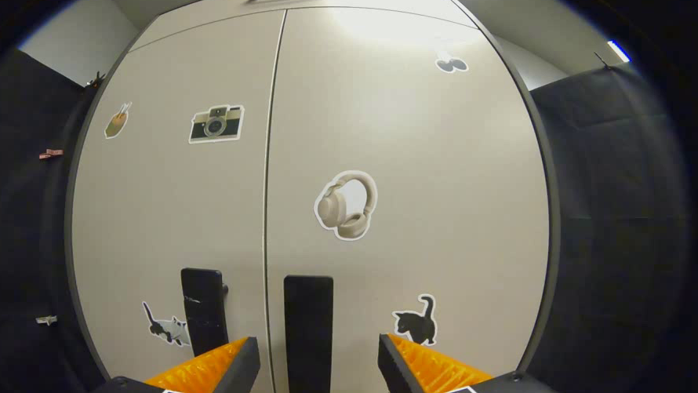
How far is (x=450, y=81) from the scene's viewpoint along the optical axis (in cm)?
21.4

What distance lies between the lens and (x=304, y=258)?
171 mm

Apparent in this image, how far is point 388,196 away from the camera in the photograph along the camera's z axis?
0.185 metres

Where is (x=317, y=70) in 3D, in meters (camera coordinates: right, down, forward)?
(-0.025, -0.134, 0.205)

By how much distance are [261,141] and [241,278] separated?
12.1 cm

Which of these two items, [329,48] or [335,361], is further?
[329,48]

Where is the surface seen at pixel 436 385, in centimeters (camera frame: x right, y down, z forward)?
(4.0, 8.4, 7.0)

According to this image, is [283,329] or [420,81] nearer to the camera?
[283,329]

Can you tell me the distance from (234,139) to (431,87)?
0.605 ft

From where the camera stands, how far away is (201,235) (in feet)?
0.548

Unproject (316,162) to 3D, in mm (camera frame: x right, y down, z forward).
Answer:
(-24, -29, 186)

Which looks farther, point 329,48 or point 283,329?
point 329,48

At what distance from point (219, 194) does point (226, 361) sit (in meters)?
0.135

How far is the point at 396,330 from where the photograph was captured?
165 mm

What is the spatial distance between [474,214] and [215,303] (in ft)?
0.682

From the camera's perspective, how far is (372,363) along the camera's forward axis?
158 mm

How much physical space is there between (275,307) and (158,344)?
13.4cm

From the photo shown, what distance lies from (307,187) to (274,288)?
8.7 centimetres

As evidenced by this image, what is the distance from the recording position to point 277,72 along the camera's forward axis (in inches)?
7.95

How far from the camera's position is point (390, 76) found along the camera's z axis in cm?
20.9

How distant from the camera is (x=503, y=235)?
18.7 centimetres
